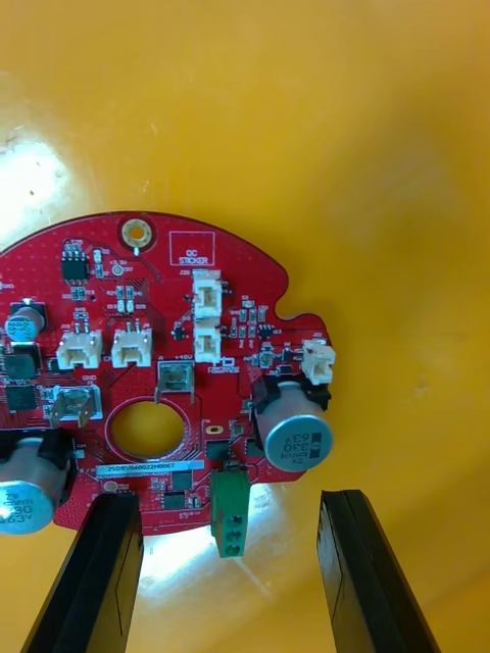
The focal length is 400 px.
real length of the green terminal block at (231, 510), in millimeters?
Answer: 25 mm
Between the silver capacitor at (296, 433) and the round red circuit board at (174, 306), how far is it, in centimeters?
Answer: 3.9 cm
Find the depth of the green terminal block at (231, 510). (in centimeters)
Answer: 10.2 cm
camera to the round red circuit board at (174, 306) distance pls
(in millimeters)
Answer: 90 mm
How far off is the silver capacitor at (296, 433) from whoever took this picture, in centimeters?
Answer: 8.7 cm
